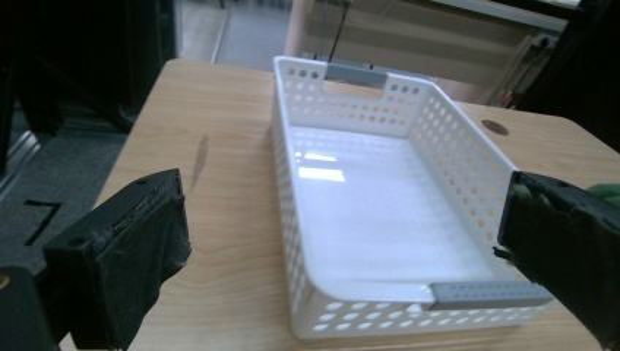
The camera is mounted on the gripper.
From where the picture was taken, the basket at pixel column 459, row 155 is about 34.4cm away.
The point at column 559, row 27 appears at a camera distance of 150.0cm.
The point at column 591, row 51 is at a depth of 125.9cm.
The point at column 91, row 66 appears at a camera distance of 118.7cm.
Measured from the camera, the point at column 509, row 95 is 178.0cm away.
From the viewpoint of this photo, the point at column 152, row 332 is 19.1cm away.
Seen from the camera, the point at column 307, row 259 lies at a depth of 15.9cm.
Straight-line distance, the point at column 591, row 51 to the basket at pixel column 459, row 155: 141.3cm.
